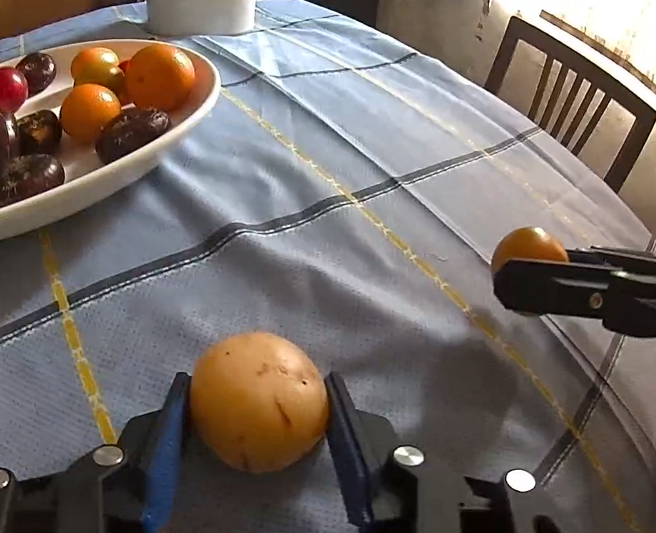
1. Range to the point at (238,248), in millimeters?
168
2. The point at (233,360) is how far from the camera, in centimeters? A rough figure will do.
10
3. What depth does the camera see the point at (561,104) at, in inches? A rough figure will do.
26
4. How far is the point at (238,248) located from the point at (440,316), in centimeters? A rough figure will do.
10
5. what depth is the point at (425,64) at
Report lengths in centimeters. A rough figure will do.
40
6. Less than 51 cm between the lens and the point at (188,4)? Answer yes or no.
yes
